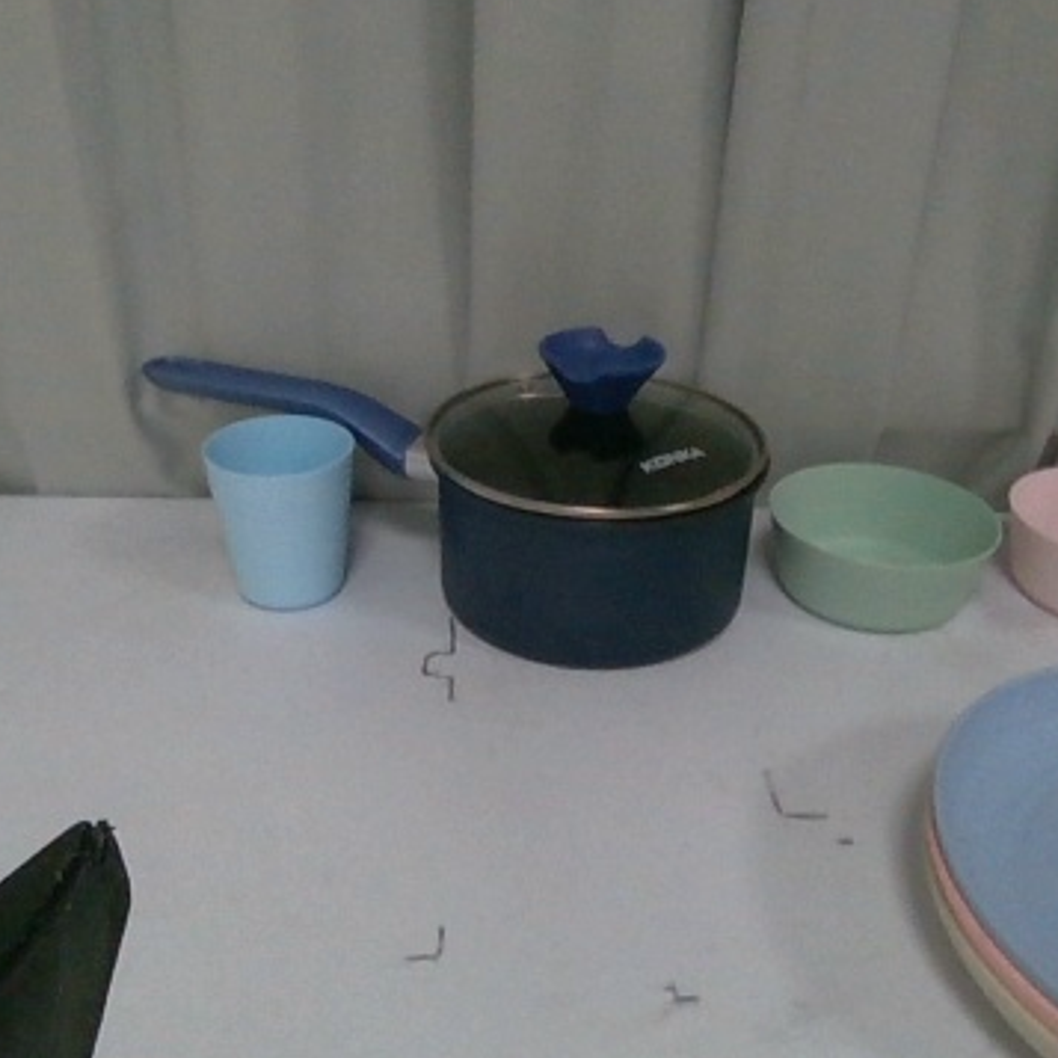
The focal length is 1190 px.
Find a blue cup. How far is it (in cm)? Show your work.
Pixel: (280, 466)
Edges: (278, 416), (278, 609)
Size in the image = 609 − 416 = 193 px
Actual size ≈ 10.2 cm
Distance = focal length × actual size ÷ size in the image = 1190 × 10.2 ÷ 193 = 62.9 cm
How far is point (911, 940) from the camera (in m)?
0.429
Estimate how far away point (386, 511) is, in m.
0.728
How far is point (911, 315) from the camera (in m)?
0.634
